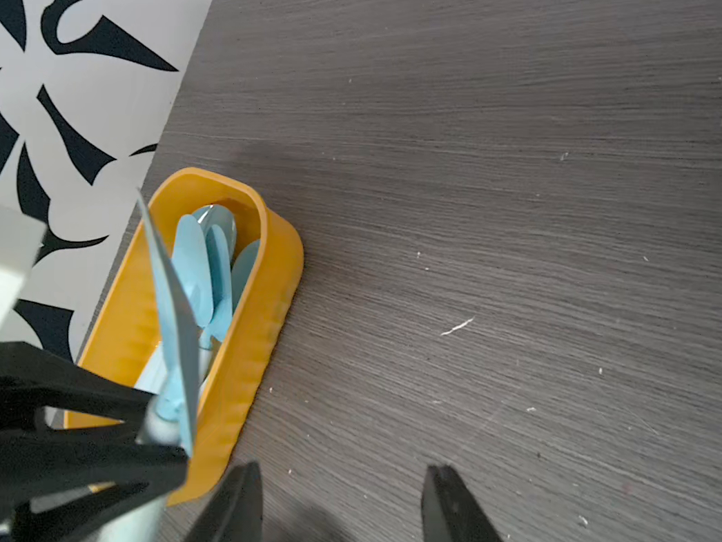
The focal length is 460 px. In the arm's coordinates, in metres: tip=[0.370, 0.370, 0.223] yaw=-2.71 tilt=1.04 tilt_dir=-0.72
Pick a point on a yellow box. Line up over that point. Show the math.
Yellow box: pixel (123, 342)
Going straight down, the gripper lands at: (567, 471)
Offset right in the image ≈ -0.349 m
Offset up in the image ≈ 0.094 m
Image right, in the arm's axes = (cos(yaw), sin(yaw)) = (cos(-2.71), sin(-2.71)) = (-0.908, -0.418)
Image up, in the arm's axes = (-sin(yaw), cos(yaw)) = (0.418, -0.908)
Move = offset right × image right + offset up × image up = -0.349 × (-0.908, -0.418) + 0.094 × (0.418, -0.908) = (0.356, 0.061) m
New position = tip + move = (0.370, 0.370) + (0.356, 0.061) = (0.726, 0.431) m
Distance to move = √(0.356² + 0.061²) = 0.361 m
Lined up already (within 0.02 m)? 0.361 ≥ 0.02, so no
